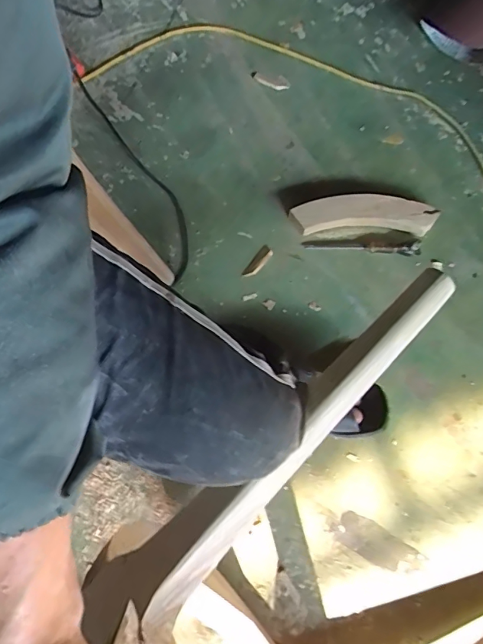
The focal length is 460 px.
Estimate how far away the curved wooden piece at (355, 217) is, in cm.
89.9
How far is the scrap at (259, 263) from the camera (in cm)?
88.6
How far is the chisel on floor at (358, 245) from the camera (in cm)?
89.6
